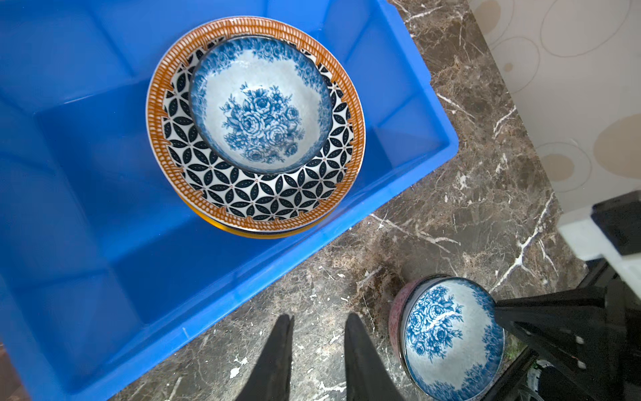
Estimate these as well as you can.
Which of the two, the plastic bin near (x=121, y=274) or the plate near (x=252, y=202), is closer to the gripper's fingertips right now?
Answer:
The plate
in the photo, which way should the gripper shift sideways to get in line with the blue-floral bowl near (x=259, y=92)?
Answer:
Left
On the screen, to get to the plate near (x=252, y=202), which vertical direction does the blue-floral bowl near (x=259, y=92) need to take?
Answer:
Down
